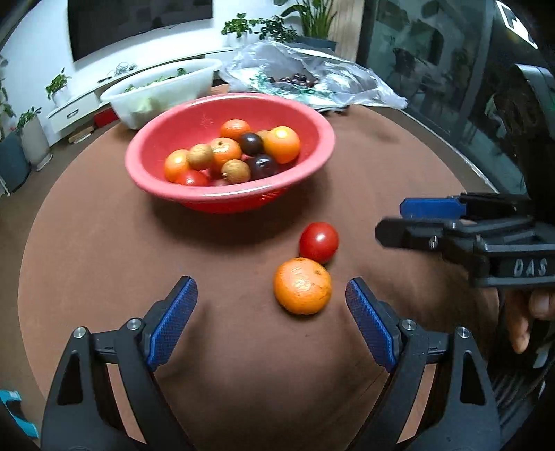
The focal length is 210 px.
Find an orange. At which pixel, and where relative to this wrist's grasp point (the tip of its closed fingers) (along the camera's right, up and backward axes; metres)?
(302, 286), offset (0.019, -0.003, 0.010)

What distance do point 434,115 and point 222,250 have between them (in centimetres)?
244.7

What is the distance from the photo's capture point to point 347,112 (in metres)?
0.358

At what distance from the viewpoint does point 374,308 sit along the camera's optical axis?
3.29 inches

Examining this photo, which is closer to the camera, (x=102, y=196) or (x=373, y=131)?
(x=102, y=196)

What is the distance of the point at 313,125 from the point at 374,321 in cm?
18.3

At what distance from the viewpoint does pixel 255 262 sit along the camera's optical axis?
0.159 metres

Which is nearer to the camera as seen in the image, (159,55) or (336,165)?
(336,165)

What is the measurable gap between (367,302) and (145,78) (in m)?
0.538

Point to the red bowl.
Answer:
(229, 201)

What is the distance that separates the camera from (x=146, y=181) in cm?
13.0

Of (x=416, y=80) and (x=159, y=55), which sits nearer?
(x=159, y=55)

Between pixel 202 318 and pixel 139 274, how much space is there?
66 mm

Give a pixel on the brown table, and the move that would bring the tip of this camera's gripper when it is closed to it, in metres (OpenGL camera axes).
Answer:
(104, 243), offset (-0.161, 0.015, -0.030)

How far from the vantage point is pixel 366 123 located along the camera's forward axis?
333 mm

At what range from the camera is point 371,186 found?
8.63 inches

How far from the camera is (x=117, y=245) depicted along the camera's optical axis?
161 mm

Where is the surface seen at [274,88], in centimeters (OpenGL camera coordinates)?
(0.6, 20.3, -28.0)

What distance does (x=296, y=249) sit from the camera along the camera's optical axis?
0.548 feet

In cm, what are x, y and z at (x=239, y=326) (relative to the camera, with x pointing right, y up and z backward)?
(-2.1, -6.9, -12.8)

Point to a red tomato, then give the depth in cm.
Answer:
(318, 242), 14.2 cm
